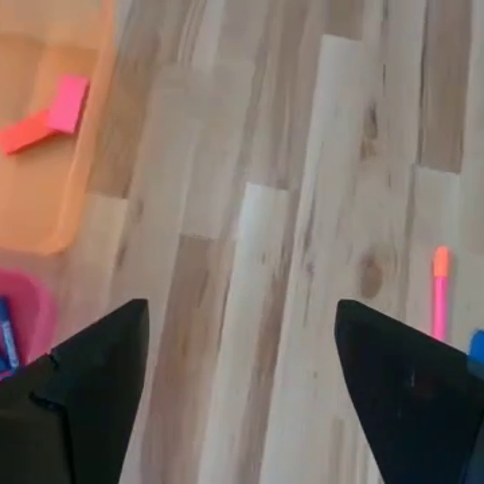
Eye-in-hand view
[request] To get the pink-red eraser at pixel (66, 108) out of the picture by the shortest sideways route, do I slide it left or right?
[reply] Left.
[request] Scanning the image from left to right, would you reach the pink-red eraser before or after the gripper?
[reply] Before.
